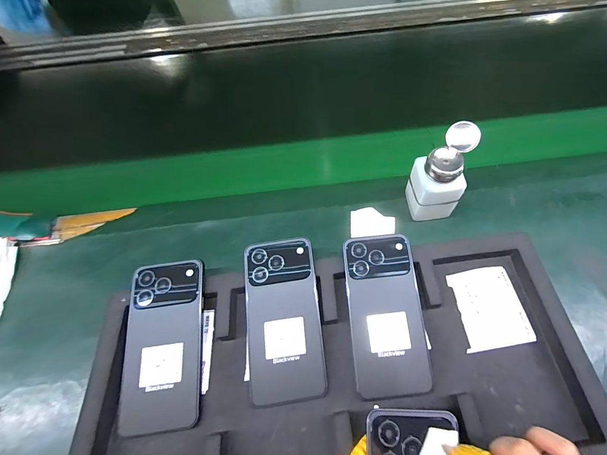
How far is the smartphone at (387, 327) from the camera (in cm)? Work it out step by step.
Edge pixels: (377, 235), (396, 397)
Actual size parallel to the image plane ≈ 17.2 cm
Apparent size = √((396 - 377)² + (397 - 235)²) = 163 px
Focal length ≈ 300 px
Depth = focal length · actual size / apparent size = 300 · 17.2 / 163 = 31.7 cm
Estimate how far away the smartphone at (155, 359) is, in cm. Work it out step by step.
Edge pixels: (164, 263), (159, 432)
Actual size parallel to the image plane ≈ 17.3 cm
Apparent size = √((164 - 159)² + (432 - 263)²) = 169 px
Depth = focal length · actual size / apparent size = 300 · 17.3 / 169 = 30.7 cm
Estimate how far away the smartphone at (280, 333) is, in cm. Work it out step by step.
Edge pixels: (274, 241), (291, 402)
Actual size parallel to the image plane ≈ 17.3 cm
Apparent size = √((291 - 274)² + (402 - 241)²) = 162 px
Depth = focal length · actual size / apparent size = 300 · 17.3 / 162 = 32.0 cm
